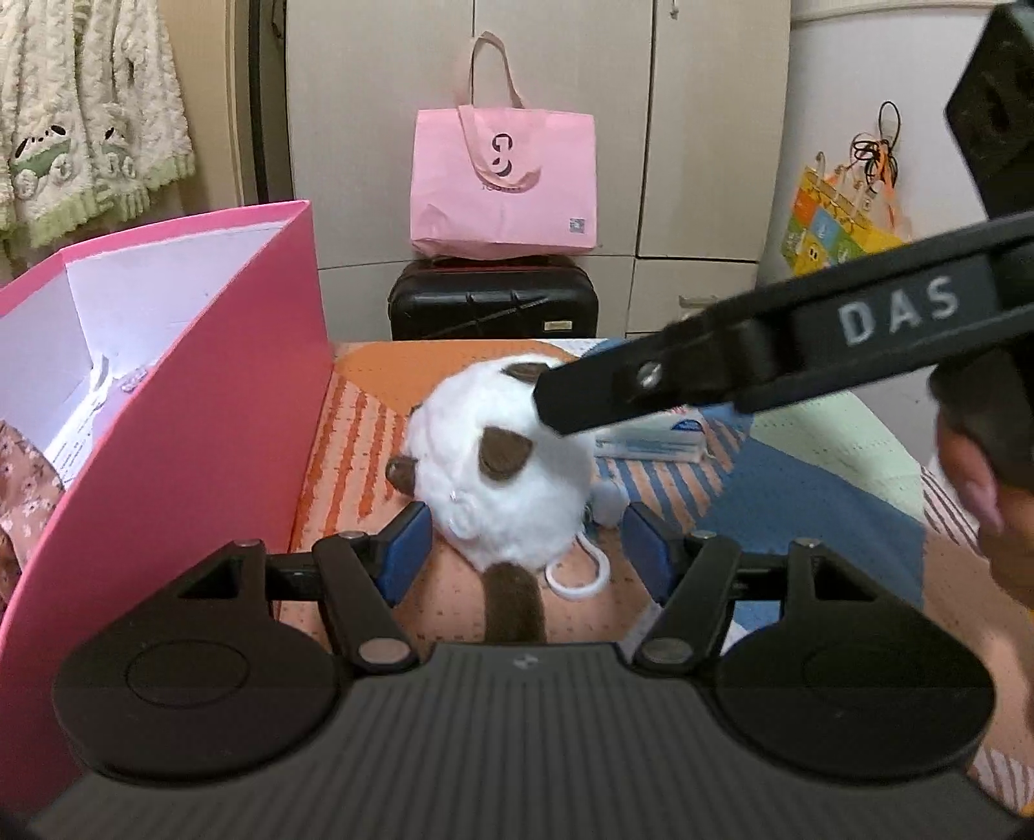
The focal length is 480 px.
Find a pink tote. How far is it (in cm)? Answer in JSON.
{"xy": [504, 182], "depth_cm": 74.3}
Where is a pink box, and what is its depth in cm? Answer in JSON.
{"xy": [210, 304], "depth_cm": 11.7}
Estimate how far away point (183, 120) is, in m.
0.65
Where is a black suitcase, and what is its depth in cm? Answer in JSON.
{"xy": [536, 296], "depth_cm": 76.4}
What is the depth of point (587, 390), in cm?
11.8
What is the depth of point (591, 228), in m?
0.77
